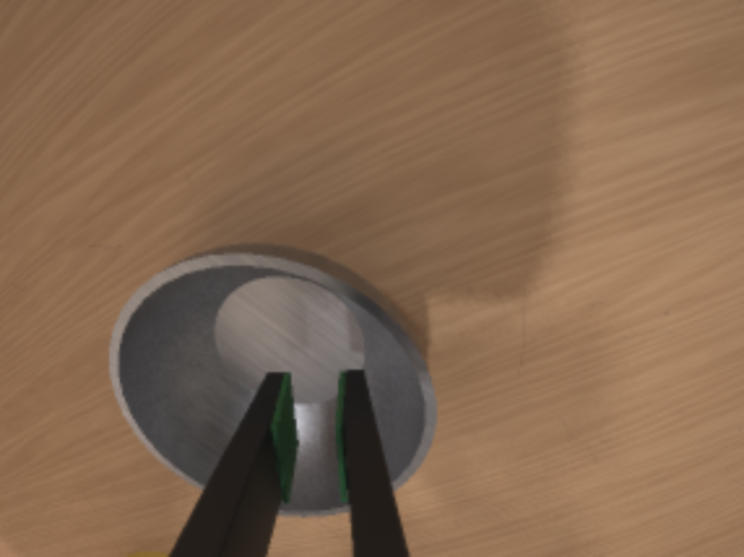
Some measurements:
How do I get my jaws over to pixel x=19, y=321? Need all three directions. I need it in cm.
Answer: Left 12.6 cm, up 0.4 cm, forward 5.5 cm.
How do I get my jaws over to the bowl at x=251, y=331? Need all three directions. I need it in cm.
Answer: Left 2.5 cm, up 0.4 cm, forward 4.0 cm.
